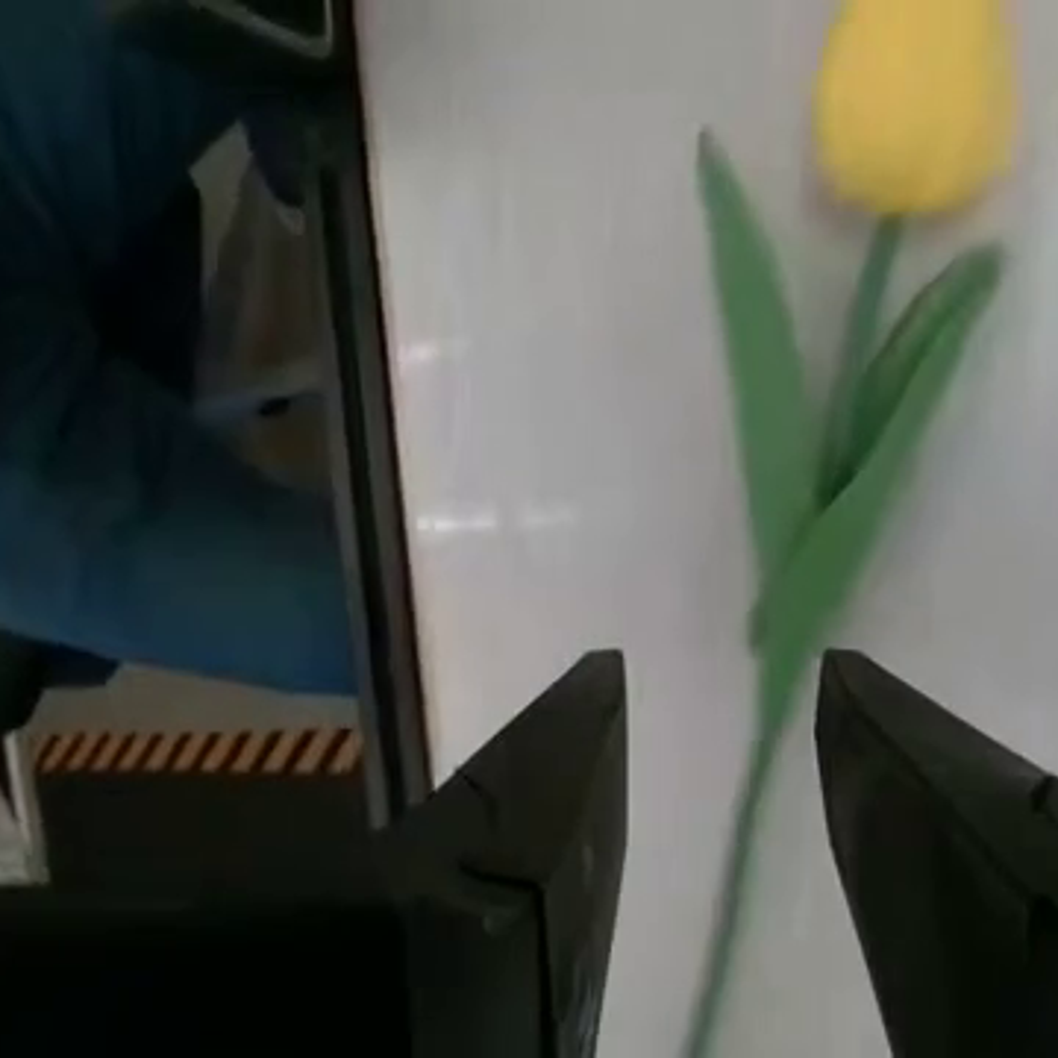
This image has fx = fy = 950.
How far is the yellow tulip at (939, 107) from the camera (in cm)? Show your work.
True size ≈ 3.4 cm
Edge pixels: (815, 107), (1015, 107)
Size in pixels = 1015 − 815 = 200 px
Distance from the camera = focal length × true size ÷ size in pixels = 950 × 3.4 ÷ 200 = 16.1 cm
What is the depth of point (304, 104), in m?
0.24
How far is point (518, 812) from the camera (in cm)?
6.7
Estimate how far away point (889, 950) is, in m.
0.08
